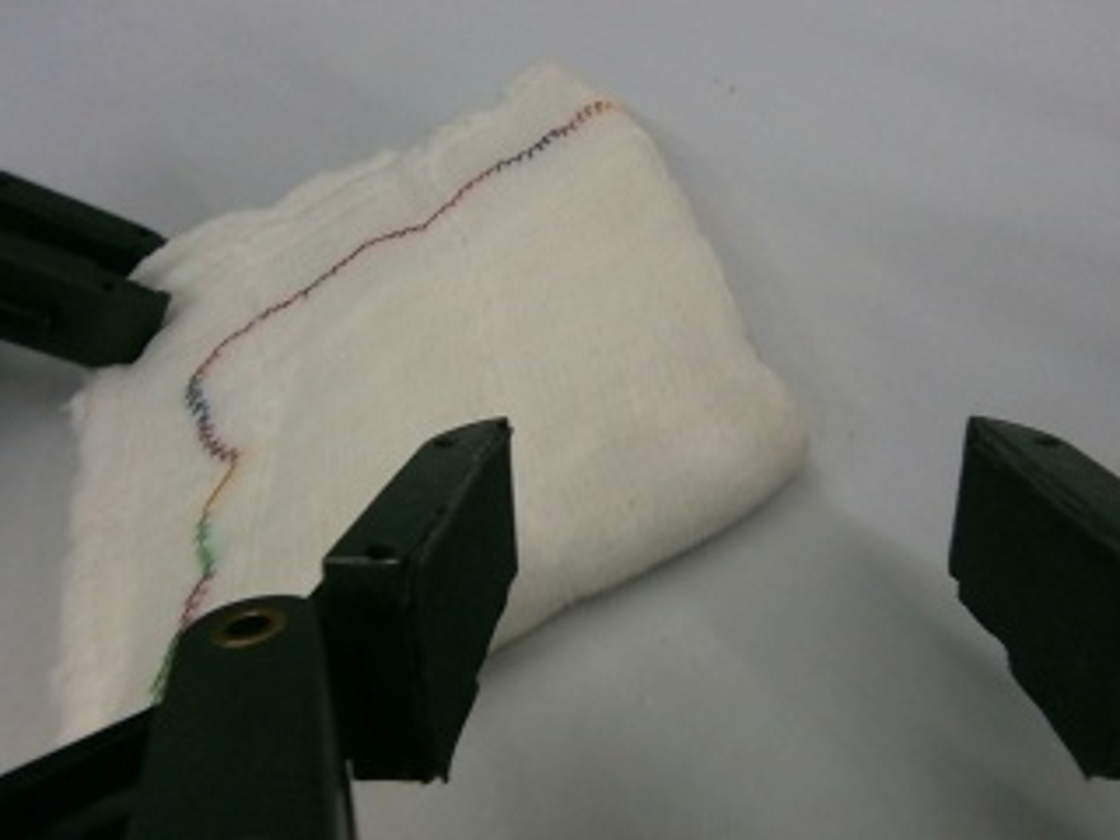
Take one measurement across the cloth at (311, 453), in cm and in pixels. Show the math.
True span ≈ 15.0 cm
Edges: (68, 568), (717, 262)
Span in the image = √((717 - 68)² + (568 - 262)²) = 718 px
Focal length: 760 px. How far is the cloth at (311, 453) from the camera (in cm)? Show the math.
Depth = focal length · true span / span in the image = 760 · 15.0 / 718 = 15.9 cm
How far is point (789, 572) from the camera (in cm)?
13.2
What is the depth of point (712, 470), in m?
0.14
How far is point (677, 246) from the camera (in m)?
0.16
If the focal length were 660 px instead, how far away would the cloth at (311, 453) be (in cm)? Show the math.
Depth = focal length · true span / span in the image = 660 · 15.0 / 718 = 13.8 cm
